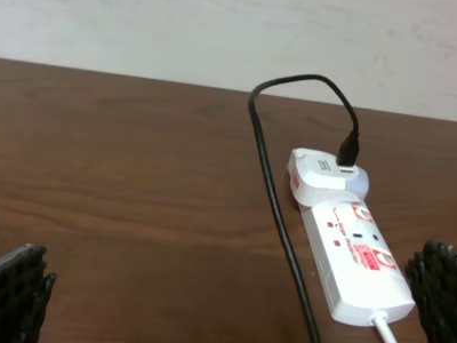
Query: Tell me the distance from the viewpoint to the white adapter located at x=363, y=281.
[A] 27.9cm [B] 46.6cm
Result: [A] 27.9cm
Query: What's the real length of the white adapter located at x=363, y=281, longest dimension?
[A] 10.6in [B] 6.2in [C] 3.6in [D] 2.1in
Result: [B] 6.2in
